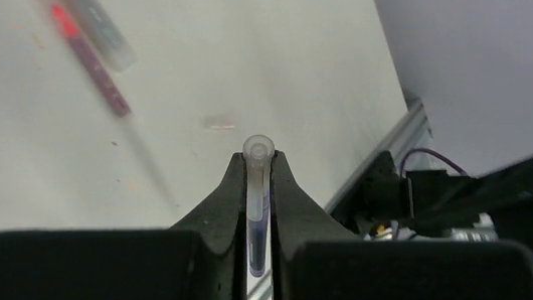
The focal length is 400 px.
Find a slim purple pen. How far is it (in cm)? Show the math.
Pixel: (70, 31)
Endpoints: (52, 5), (125, 115)
Size in the image = sqrt((125 - 52)^2 + (115 - 5)^2) = 132 px
Real size ≈ 10.1 cm
Distance from the camera = focal length * real size / size in the image = 400 * 10.1 / 132 = 30.6 cm
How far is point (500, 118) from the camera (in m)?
0.728
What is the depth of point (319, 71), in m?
0.559
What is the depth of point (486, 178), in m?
0.221
